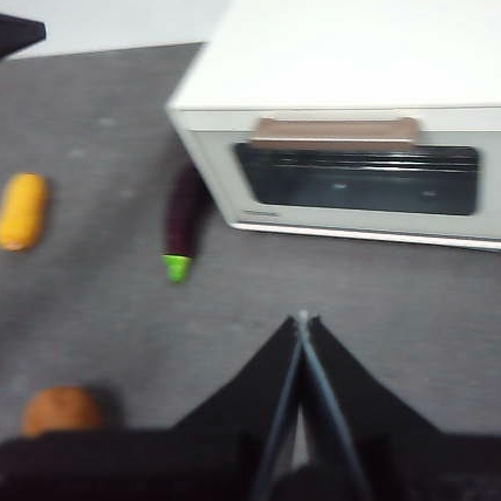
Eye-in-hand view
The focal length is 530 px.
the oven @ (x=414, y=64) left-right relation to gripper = right
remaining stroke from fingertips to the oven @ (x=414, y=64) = 33.0 centimetres
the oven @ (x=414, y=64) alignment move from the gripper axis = right 8.5 centimetres and up 4.0 centimetres
